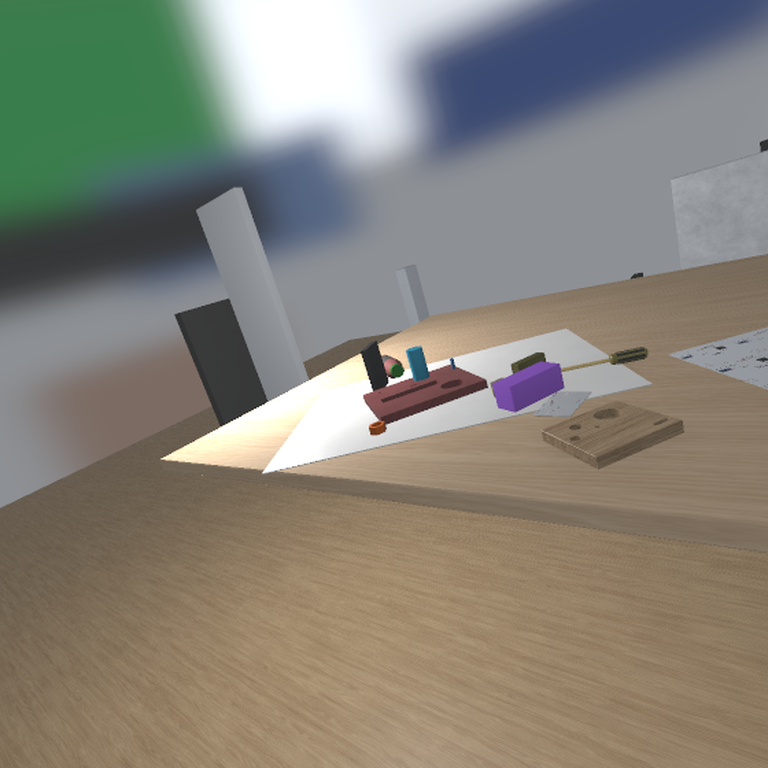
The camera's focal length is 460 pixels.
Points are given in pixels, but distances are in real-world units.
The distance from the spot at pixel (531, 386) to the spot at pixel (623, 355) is 175 mm.
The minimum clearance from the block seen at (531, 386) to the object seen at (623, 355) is 34 mm.
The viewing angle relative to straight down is 75°.
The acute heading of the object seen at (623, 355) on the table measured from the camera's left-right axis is 11°.
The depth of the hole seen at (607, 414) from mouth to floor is 12 mm.
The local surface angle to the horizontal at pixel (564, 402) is 0°.
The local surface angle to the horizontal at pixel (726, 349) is 0°.
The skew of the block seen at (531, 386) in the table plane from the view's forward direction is 69°.
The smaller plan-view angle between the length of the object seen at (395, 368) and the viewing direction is 11°.
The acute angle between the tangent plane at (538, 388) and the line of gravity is 0°.
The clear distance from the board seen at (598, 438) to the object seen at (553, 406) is 30 mm.
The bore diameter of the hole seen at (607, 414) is 32 mm.
